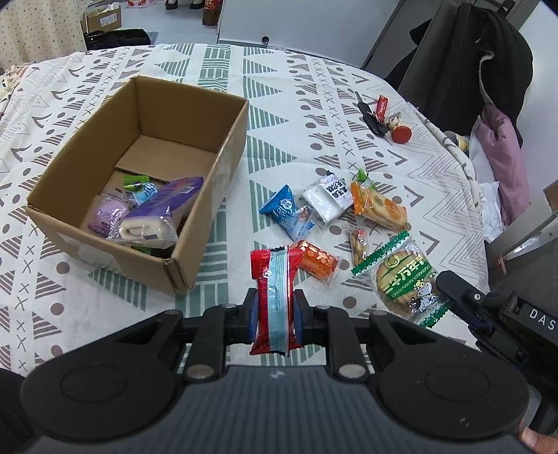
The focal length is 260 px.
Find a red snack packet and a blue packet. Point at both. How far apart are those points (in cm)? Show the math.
Red snack packet: pixel (268, 275), depth ≈ 13.9 cm
Blue packet: pixel (295, 221), depth ≈ 28.3 cm
Difference in the image plane ≈ 4.3 cm
Depth difference = 28.3 - 13.9 = 14.4 cm
Total distance = sqrt(difference in the image plane^2 + depth difference^2) = sqrt(4.3^2 + 14.4^2) = 15.0 cm
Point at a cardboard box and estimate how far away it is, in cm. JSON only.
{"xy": [157, 128], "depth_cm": 29.7}
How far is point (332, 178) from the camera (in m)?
0.320
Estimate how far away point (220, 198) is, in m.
0.252
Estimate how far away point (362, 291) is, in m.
0.289
